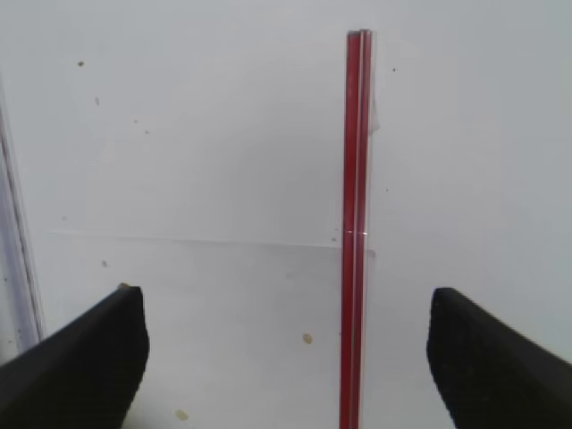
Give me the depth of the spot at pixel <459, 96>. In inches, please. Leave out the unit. 7.6
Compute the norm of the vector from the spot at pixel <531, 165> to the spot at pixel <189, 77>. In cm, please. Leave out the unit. 16.0
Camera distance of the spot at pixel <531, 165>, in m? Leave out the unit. 0.202
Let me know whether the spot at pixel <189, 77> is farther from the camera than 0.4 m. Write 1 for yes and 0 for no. 0
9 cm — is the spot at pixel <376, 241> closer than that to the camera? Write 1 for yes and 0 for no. 0
